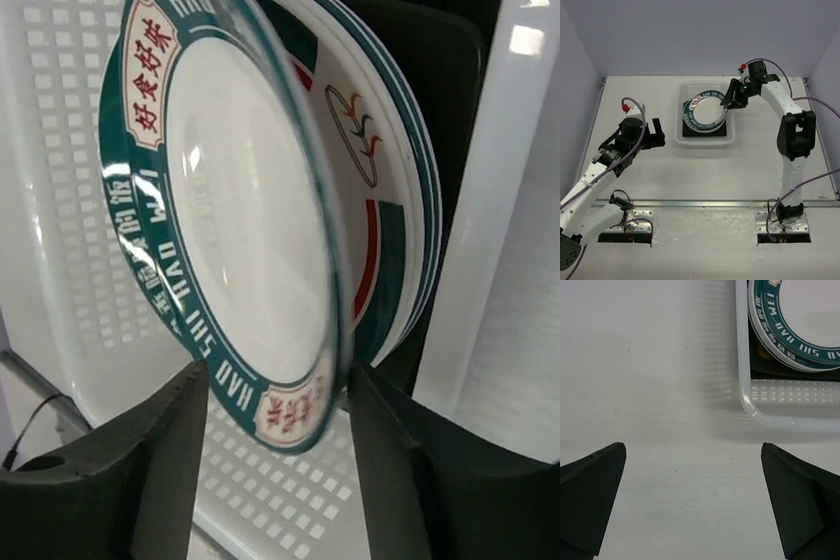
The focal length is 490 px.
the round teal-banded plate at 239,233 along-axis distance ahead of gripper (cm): 10.7
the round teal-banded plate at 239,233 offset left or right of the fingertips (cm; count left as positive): +1.9
